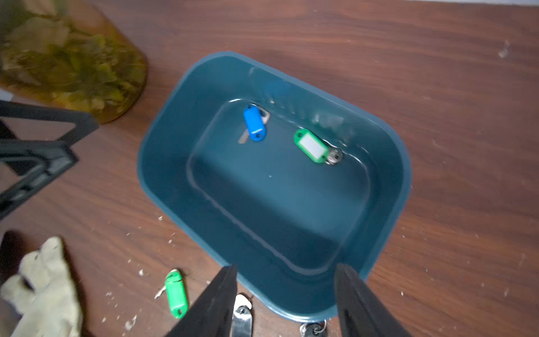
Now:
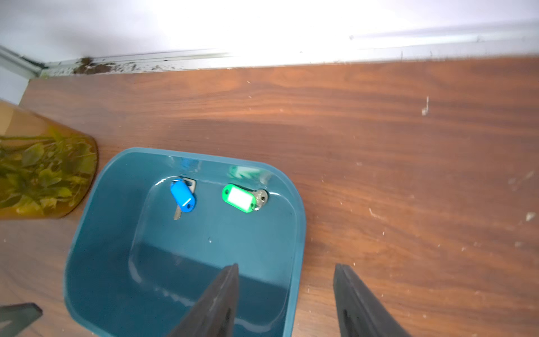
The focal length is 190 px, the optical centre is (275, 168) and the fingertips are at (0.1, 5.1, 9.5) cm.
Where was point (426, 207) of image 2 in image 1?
[491, 142]
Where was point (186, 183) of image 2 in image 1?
[260, 112]
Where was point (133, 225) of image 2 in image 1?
[198, 135]
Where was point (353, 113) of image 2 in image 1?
[425, 49]
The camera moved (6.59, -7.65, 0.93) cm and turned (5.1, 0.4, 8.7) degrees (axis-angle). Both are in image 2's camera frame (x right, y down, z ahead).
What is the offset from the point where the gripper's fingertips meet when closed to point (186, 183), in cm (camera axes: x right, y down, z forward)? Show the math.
In image 1: (260, 112)
Lens distortion: small, but non-square pixels can throw off triangulation
Estimated depth ≈ 26.1 cm
Right of the camera ≈ -12.4 cm
Down from the camera ≈ 1.9 cm
Offset = (right, down, depth) − fingertips = (-12.4, 1.9, 26.1) − (0.1, 5.1, 9.5) = (-12.5, -3.2, 16.6) cm
Would the fingertips close on that exact spot? no
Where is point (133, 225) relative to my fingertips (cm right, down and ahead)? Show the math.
In image 1: (198, 135)
Lens distortion: small, but non-square pixels can throw off triangulation
Estimated depth ≈ 25.2 cm
Right of the camera ≈ -19.1 cm
Down from the camera ≈ 7.1 cm
Offset = (right, down, depth) − fingertips = (-19.1, 7.1, 25.2) − (0.1, 5.1, 9.5) = (-19.2, 2.0, 15.7) cm
Would the fingertips close on that exact spot? no
